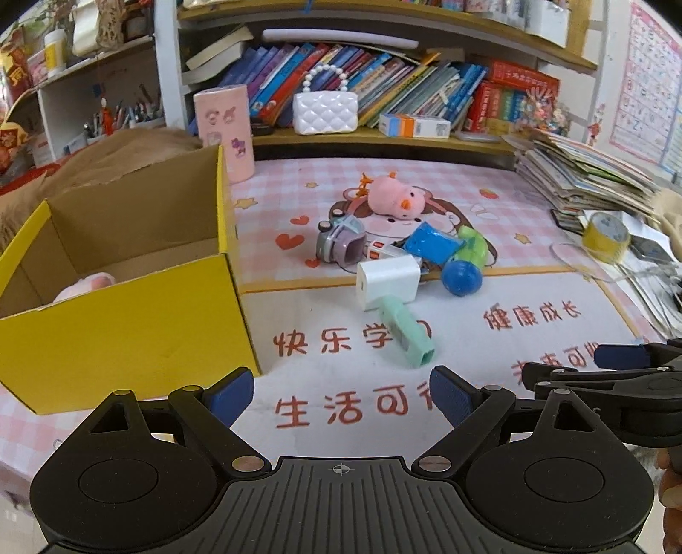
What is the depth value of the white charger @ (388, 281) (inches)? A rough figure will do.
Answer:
11 inches
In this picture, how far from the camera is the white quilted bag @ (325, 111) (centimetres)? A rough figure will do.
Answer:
54 centimetres
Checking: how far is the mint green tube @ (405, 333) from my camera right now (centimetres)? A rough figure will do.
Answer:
25 centimetres
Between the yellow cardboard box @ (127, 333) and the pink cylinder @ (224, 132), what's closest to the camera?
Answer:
the yellow cardboard box
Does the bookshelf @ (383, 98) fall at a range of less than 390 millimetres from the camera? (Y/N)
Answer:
N
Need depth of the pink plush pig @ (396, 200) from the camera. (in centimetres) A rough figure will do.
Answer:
39 centimetres
